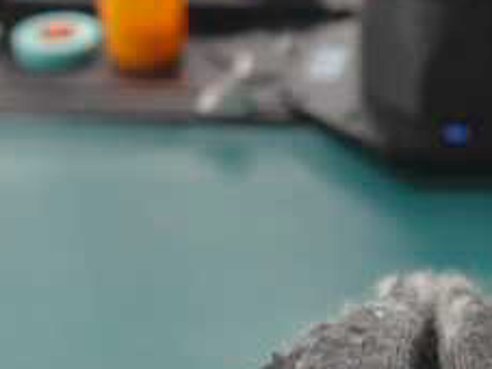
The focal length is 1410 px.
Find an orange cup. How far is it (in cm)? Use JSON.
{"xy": [141, 1], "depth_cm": 97.5}
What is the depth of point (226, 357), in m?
0.664
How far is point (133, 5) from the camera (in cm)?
97.5
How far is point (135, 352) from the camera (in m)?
0.665
